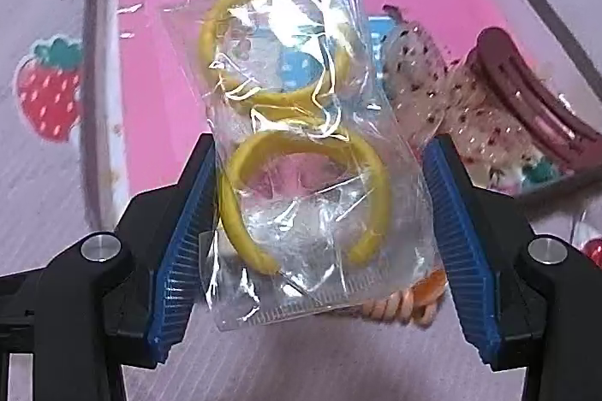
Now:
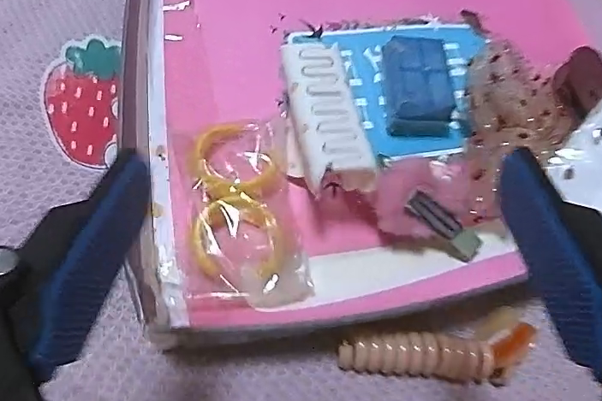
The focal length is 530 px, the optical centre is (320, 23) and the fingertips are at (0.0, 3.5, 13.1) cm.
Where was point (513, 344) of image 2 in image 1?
[430, 291]
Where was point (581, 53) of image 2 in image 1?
[489, 32]
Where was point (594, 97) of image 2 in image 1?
[503, 70]
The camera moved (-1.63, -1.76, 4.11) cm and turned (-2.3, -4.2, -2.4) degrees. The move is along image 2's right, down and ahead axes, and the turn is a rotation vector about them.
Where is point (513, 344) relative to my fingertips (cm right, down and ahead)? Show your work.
Match in image 1: (430, 291)
Lens distortion: too large to triangulate
Estimated depth ≈ 17.4 cm
Right of the camera ≈ 7.7 cm
Down from the camera ≈ 12.9 cm
From the fingertips = (right, down, depth) − fingertips = (7.7, 12.9, 17.4) − (0.0, 3.5, 13.1) = (7.7, 9.4, 4.3) cm
Between the fingers? no
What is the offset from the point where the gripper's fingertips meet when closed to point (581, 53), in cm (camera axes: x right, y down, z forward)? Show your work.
Match in image 1: (489, 32)
Lens distortion: too large to triangulate
Estimated depth ≈ 25.2 cm
Right of the camera ≈ 13.6 cm
Down from the camera ≈ 1.6 cm
From the fingertips = (right, down, depth) − fingertips = (13.6, 1.6, 25.2) − (0.0, 3.5, 13.1) = (13.6, -1.9, 12.1) cm
Between the fingers? no
